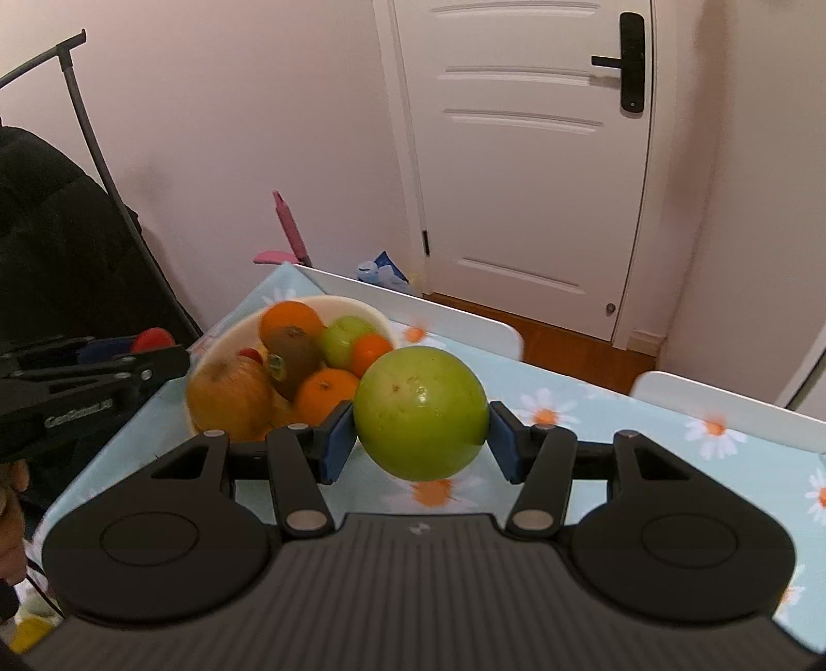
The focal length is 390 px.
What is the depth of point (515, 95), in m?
0.94
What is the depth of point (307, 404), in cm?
26.6
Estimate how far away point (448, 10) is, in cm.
84.4
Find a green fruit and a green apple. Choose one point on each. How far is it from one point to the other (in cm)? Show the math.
Green fruit: at (336, 341), depth: about 30.4 cm
Green apple: at (419, 406), depth: about 11.4 cm
Difference in the image plane: about 6.6 cm
Depth difference = 30.4 - 11.4 = 19.0 cm
Distance = sqrt(difference in the image plane^2 + depth difference^2) = sqrt(6.6^2 + 19.0^2) = 20.1 cm
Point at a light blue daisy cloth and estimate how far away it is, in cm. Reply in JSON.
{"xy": [360, 490], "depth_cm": 25.7}
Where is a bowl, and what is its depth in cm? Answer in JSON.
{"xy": [242, 336], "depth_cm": 36.4}
